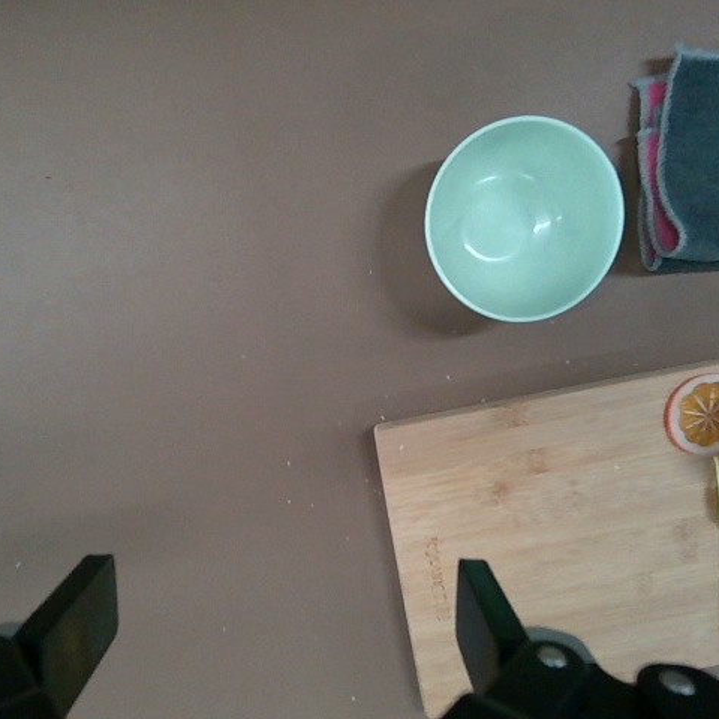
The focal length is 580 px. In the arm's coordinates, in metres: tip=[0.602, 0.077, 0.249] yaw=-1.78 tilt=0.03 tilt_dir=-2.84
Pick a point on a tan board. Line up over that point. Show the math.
Tan board: pixel (563, 487)
Going straight down, the gripper lands at: (307, 397)
Error right in the picture: about 0.182 m
Error up in the picture: about -0.067 m
Picture right, in the arm's axes = (cos(yaw), sin(yaw)) = (cos(-1.78), sin(-1.78)) = (-0.208, -0.978)
Picture up, in the arm's axes = (-sin(yaw), cos(yaw)) = (0.978, -0.208)
Move = error right * picture right + error up * picture up = 0.182 * (-0.208, -0.978) + (-0.067) * (0.978, -0.208) = (-0.103, -0.164) m
Target = tip + move = (0.602, 0.077) + (-0.103, -0.164) = (0.499, -0.087) m
Length of the move = sqrt((-0.103)^2 + (-0.164)^2) = 0.194 m
Lined up to begin with (within 0.02 m)? 0.194 >= 0.02, so no
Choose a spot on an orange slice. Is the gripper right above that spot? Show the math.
Orange slice: pixel (707, 405)
Going straight down, the gripper lands at: (307, 397)
Error right in the picture: about 0.279 m
Error up in the picture: about -0.007 m
Picture right, in the arm's axes = (cos(yaw), sin(yaw)) = (cos(-1.78), sin(-1.78)) = (-0.208, -0.978)
Picture up, in the arm's axes = (-sin(yaw), cos(yaw)) = (0.978, -0.208)
Move = error right * picture right + error up * picture up = 0.279 * (-0.208, -0.978) + (-0.007) * (0.978, -0.208) = (-0.065, -0.271) m
Target = tip + move = (0.602, 0.077) + (-0.065, -0.271) = (0.537, -0.194) m
Length of the move = sqrt((-0.065)^2 + (-0.271)^2) = 0.279 m
Lined up (within 0.02 m)? 0.279 >= 0.02, so no
